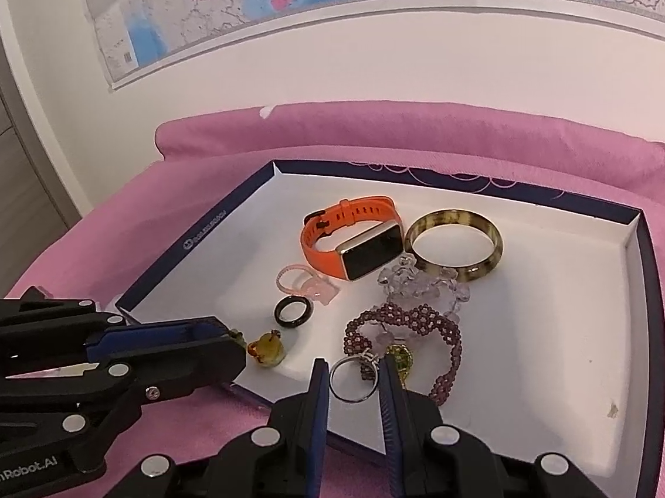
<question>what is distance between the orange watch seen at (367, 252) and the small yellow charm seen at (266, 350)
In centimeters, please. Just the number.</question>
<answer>7.9</answer>
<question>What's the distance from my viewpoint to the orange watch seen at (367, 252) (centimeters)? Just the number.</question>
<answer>20.7</answer>
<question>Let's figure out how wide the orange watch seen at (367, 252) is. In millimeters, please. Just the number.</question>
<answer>62</answer>
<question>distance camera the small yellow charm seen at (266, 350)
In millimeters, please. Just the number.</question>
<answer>180</answer>
